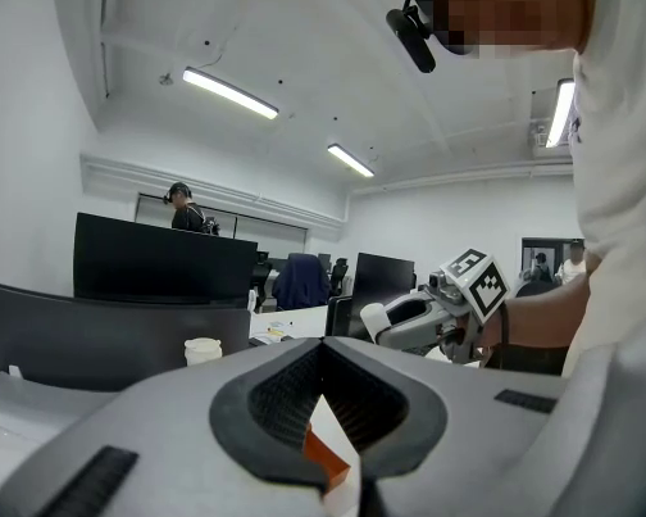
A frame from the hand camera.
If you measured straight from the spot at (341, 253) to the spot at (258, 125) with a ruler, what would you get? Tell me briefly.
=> Best guess: 3.41 metres.
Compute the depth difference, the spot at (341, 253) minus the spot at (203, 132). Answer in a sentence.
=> It's 2.31 metres deeper.
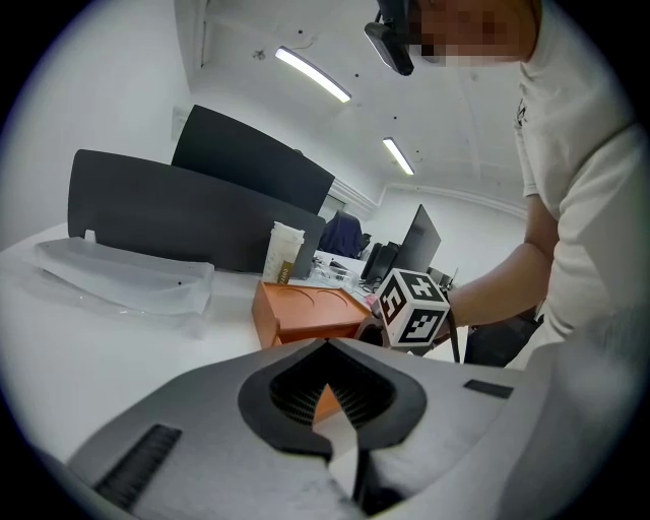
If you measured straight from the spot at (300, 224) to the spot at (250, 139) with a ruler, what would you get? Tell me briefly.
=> Best guess: 0.35 metres.
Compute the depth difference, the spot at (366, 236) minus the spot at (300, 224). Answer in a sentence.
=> It's 3.49 metres deeper.
